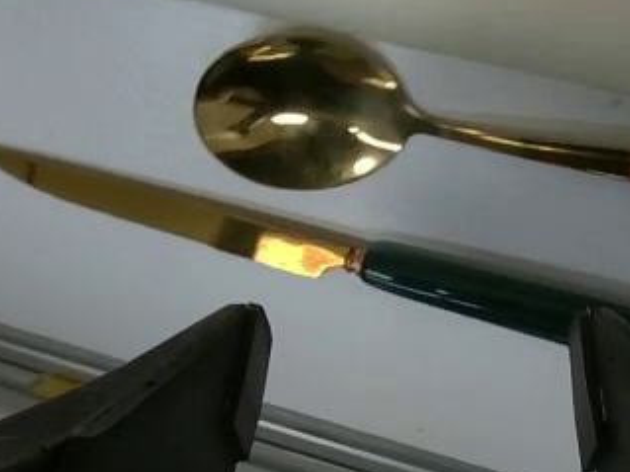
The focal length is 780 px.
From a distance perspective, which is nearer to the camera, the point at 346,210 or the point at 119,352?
the point at 346,210

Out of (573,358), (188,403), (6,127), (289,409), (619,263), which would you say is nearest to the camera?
(188,403)

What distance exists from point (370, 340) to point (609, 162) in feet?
0.305

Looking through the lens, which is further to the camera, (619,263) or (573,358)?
(619,263)

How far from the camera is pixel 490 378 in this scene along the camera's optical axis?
0.217 meters

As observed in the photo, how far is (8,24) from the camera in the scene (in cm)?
20.0

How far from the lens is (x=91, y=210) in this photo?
0.231 m

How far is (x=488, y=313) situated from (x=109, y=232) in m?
0.112

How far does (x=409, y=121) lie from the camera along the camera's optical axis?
173 millimetres

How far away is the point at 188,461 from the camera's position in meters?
0.117

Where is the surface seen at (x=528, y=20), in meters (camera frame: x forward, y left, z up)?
(0.146, -0.041, 0.042)

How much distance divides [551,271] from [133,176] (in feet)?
0.372

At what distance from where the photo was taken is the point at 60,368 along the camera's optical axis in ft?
0.949

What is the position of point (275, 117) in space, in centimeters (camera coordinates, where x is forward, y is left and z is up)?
(17.8, 0.8, 2.7)

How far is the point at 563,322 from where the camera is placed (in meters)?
0.184

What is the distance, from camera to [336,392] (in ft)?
0.803

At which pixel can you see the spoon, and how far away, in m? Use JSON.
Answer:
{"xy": [627, 166], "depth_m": 0.156}

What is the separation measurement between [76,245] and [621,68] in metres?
0.167
